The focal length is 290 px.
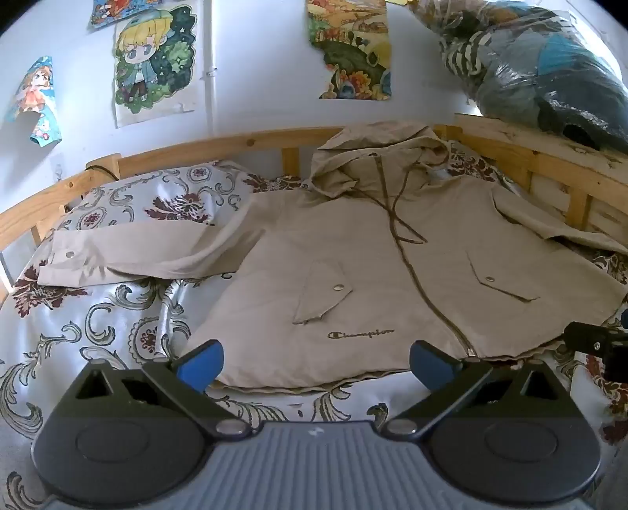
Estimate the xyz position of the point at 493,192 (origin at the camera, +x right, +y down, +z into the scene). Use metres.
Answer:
(0.406, -0.182, 0.565)

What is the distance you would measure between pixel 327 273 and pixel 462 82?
2.333 ft

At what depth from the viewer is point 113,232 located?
0.419m

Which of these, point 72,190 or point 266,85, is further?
point 266,85

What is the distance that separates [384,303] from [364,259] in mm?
124

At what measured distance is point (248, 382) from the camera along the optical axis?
0.266 metres

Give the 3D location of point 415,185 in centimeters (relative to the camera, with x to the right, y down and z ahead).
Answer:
(22.0, -19.4, 61.1)

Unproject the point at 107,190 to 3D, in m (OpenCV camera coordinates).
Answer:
(-0.464, -0.179, 0.505)

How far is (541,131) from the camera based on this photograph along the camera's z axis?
47.5 centimetres

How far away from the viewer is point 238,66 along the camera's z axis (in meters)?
0.646

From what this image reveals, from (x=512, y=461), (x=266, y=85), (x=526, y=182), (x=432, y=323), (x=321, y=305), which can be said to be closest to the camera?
(x=512, y=461)

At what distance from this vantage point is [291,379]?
0.270m

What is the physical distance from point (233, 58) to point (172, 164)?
34.7 cm

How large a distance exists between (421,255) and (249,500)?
499 mm

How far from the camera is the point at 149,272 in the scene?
13.99 inches

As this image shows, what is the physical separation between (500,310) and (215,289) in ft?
1.372

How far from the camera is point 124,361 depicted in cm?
26.6

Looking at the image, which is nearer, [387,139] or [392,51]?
[387,139]

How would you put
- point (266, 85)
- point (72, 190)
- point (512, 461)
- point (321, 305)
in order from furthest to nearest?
point (266, 85) → point (72, 190) → point (321, 305) → point (512, 461)

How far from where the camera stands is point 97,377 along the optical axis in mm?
67

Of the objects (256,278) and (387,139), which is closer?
(256,278)

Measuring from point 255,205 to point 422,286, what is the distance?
1.153 feet

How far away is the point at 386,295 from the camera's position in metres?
0.397
